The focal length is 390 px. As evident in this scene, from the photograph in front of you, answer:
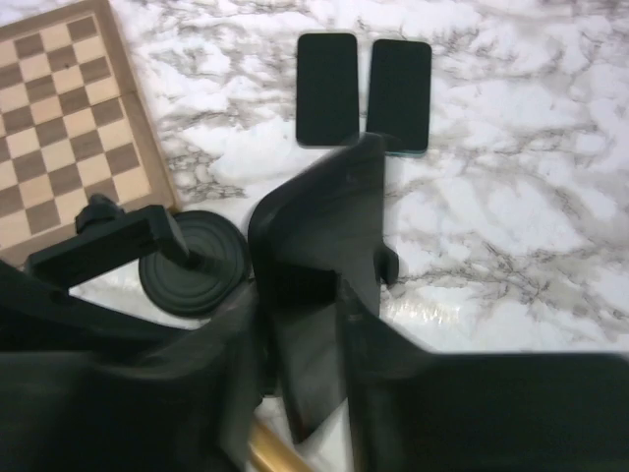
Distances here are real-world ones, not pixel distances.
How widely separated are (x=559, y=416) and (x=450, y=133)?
44.7cm

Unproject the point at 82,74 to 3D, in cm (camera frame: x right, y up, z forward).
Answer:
(-26.2, 18.3, 42.5)

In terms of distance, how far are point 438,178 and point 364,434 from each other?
38.0 cm

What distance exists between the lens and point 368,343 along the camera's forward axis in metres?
0.086

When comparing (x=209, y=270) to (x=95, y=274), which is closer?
(x=95, y=274)

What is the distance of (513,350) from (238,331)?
0.361 metres

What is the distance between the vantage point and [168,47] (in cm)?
46.4

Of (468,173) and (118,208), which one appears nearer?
(118,208)

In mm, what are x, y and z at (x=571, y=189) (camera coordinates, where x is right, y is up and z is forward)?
(280, 54, 420)

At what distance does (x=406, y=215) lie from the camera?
1.352ft

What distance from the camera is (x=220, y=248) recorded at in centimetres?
38.8

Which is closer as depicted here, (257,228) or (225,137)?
(257,228)

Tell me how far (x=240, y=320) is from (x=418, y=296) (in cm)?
31.3

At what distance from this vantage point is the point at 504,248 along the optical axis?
0.404 m

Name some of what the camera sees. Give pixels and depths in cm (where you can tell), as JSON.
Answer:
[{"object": "phone stand", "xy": [192, 264]}, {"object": "cradle plate", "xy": [319, 226], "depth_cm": 13.2}, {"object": "chessboard", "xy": [68, 128], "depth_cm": 40.8}]

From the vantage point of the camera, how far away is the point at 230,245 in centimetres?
38.9

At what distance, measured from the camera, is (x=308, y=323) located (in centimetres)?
14.1

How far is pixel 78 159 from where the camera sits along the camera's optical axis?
0.399m
